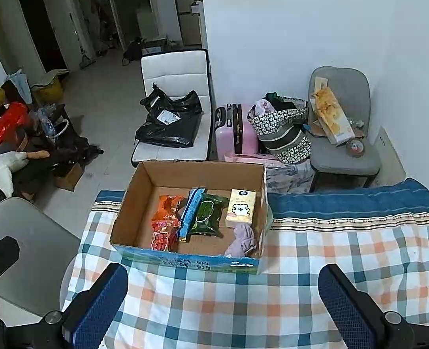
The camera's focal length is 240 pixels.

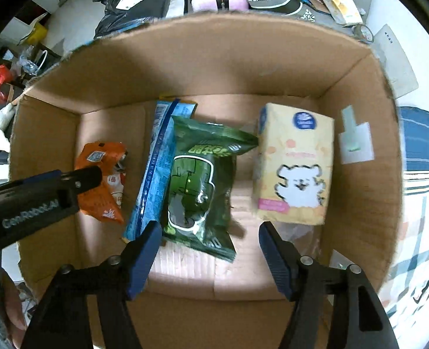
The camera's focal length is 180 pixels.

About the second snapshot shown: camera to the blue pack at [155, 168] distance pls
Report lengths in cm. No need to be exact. 16 cm
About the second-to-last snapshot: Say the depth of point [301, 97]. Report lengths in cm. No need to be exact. 130 cm
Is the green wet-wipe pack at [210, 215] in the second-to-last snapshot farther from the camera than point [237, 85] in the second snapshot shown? yes
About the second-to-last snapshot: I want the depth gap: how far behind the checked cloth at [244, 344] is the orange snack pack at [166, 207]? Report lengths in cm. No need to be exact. 20 cm
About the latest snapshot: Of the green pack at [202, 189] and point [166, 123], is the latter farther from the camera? yes
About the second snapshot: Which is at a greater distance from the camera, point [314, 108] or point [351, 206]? point [314, 108]
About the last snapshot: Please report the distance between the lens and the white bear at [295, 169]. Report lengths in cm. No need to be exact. 12 cm
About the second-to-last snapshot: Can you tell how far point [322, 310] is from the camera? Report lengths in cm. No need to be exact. 43 cm
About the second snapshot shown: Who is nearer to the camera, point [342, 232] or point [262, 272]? point [342, 232]
